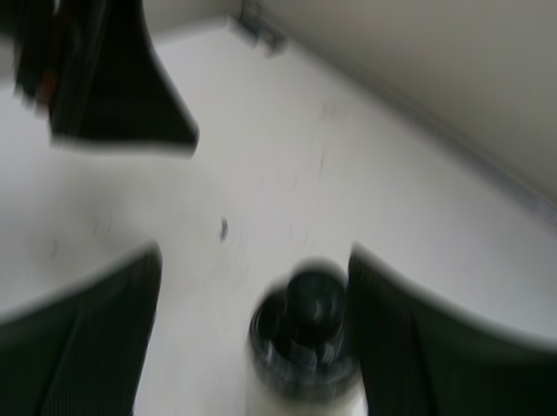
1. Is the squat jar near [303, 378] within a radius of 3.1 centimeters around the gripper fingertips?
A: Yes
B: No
B
